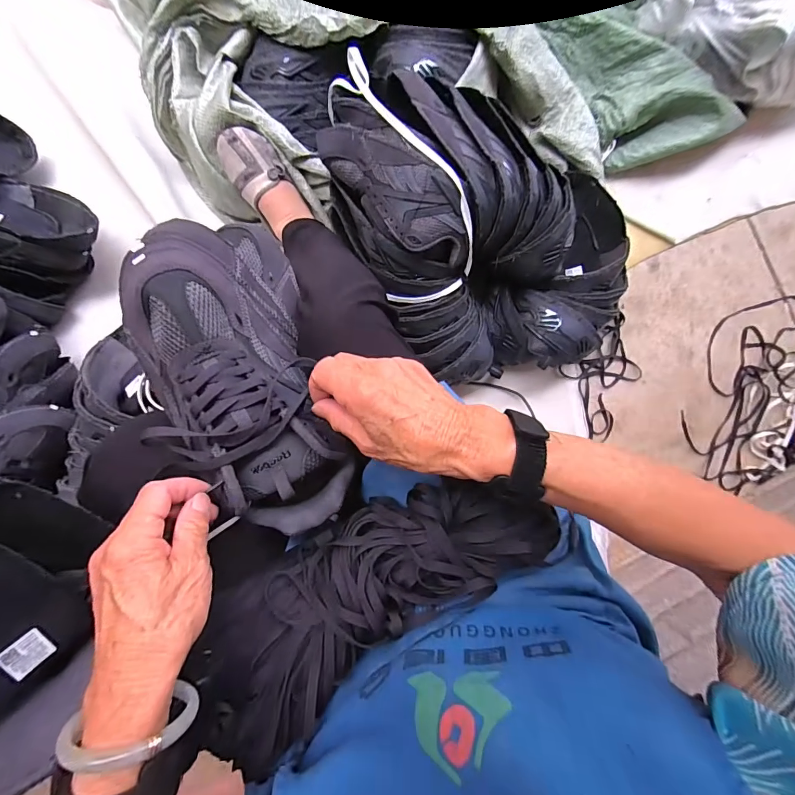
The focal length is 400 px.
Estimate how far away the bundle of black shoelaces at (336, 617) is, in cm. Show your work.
Edge pixels: (199, 747), (513, 500)
Actual size ≈ 32.5 cm
Size in the image = √((513 − 199)² + (747 − 500)²) = 400 px
Depth = focal length × actual size ÷ size in the image = 400 × 32.5 ÷ 400 = 32.5 cm
